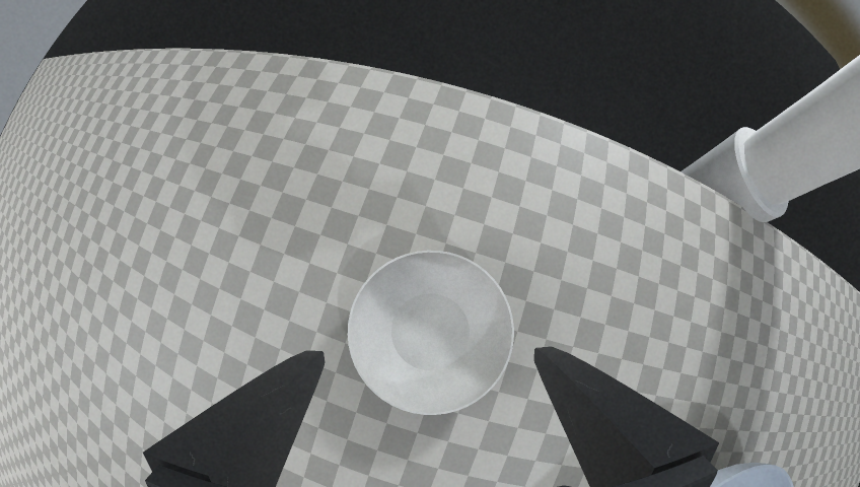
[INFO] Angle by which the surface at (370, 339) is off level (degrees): 38
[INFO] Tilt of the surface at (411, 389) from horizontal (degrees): 38
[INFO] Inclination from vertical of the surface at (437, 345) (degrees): 90
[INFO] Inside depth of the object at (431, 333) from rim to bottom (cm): 2.3
